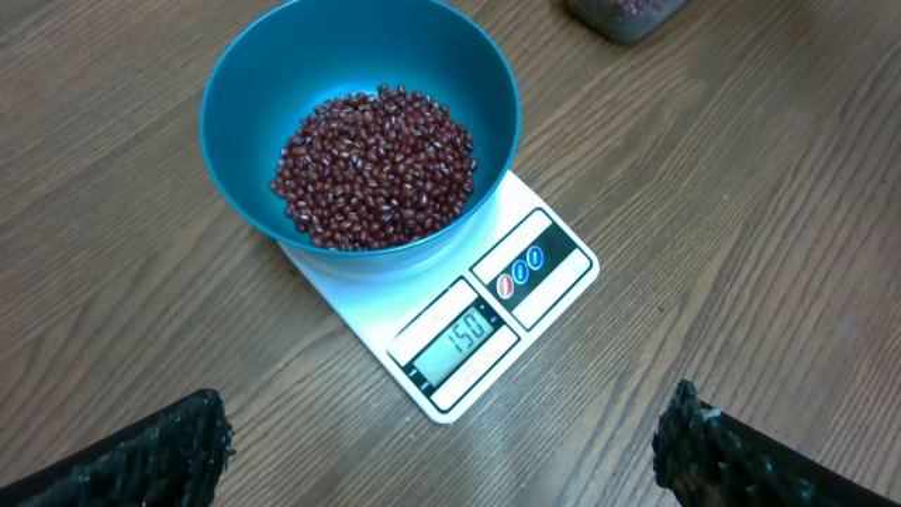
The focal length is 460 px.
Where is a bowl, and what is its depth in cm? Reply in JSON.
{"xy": [327, 48], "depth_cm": 28.9}
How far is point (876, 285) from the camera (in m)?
0.33
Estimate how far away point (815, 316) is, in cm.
32.1
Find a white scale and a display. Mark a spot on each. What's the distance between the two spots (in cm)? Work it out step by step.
White scale: at (448, 314), depth: about 29.1 cm
Display: at (465, 335), depth: about 28.9 cm
Difference across the image: about 1.7 cm
Depth difference = 29.1 - 28.9 = 0.2 cm
Distance = sqrt(difference across the image^2 + depth difference^2) = sqrt(1.7^2 + 0.2^2) = 1.7 cm
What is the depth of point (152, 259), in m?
0.31
